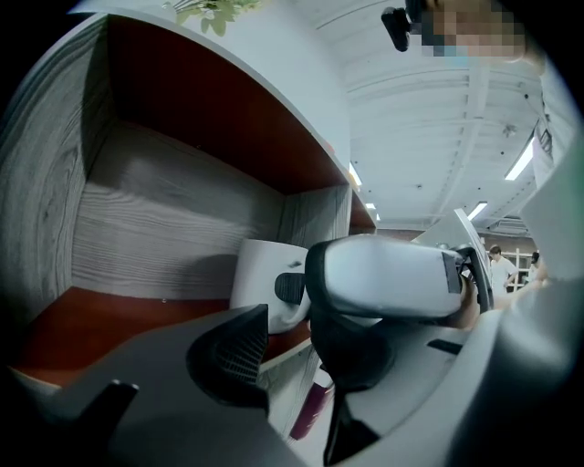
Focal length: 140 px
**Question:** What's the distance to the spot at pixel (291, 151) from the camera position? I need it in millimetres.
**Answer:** 144 mm or so.

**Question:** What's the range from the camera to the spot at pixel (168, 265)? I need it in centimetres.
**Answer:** The spot at pixel (168, 265) sits about 13.3 cm away.

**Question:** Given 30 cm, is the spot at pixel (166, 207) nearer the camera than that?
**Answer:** Yes

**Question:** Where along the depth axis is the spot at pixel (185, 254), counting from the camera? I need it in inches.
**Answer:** Roughly 5.9 in.

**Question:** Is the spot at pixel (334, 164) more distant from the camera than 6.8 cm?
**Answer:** Yes

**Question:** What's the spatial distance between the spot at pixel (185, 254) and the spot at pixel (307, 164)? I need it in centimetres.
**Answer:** Straight line: 19.3 cm.

